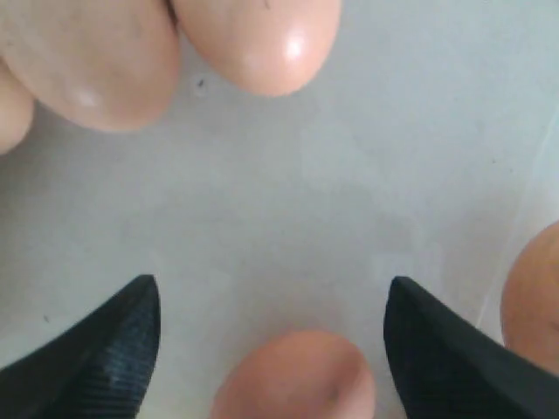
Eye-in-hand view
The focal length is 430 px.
Looking through the gripper camera, what's the vertical distance between the gripper's aim line and the brown egg at (268, 45)?
0.069 metres up

distance camera the brown egg at (268, 45)
roughly 0.098 metres

